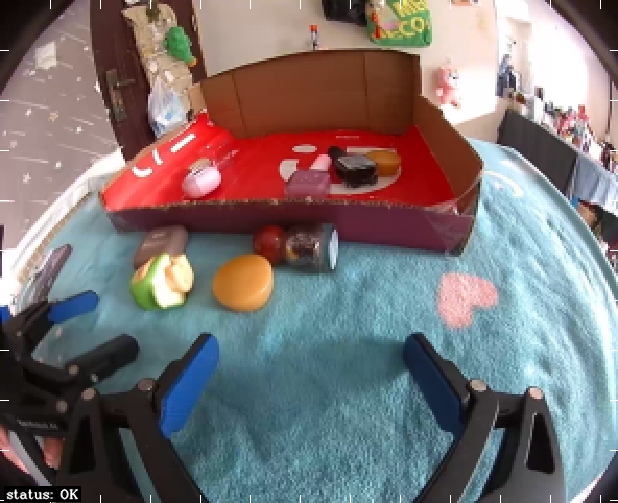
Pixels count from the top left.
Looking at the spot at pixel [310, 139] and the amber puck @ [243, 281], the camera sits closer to the amber puck @ [243, 281].
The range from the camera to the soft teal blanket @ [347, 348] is 11.6 centimetres.
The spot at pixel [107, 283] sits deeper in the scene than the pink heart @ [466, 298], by 4.6 centimetres.
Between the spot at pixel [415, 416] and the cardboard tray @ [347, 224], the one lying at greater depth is the cardboard tray @ [347, 224].
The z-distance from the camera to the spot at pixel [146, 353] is 12.1 centimetres.
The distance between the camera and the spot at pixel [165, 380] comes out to 6.9 centimetres.
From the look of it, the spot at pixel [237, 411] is 9.8 centimetres from the camera.
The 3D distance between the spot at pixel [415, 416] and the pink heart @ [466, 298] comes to 7.9 centimetres.
